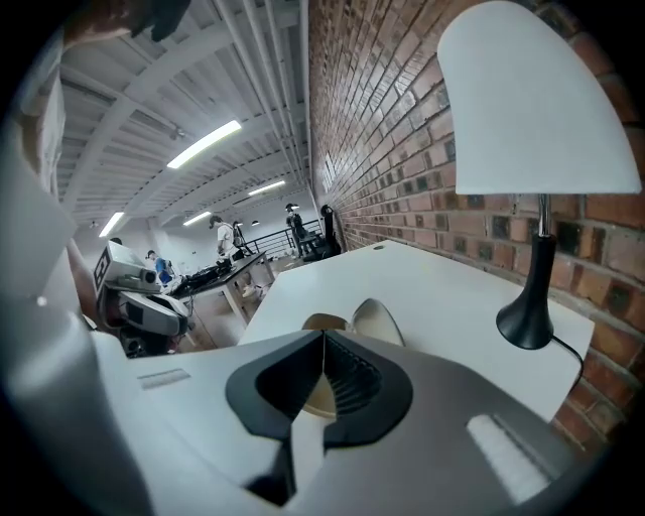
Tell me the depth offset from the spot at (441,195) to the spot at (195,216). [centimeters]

Approx. 328.5 cm.

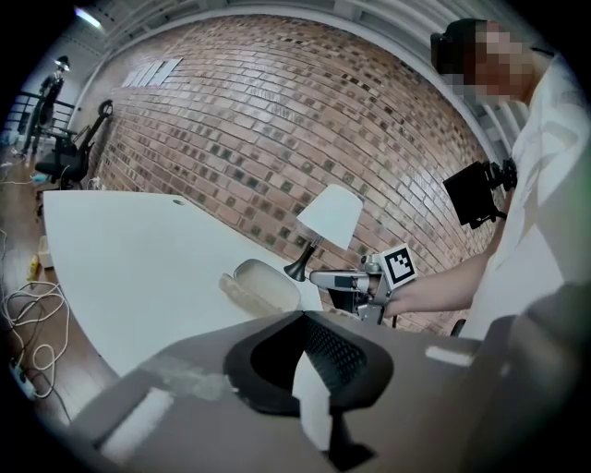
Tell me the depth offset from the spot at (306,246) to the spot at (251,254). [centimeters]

Approx. -12.1 cm.

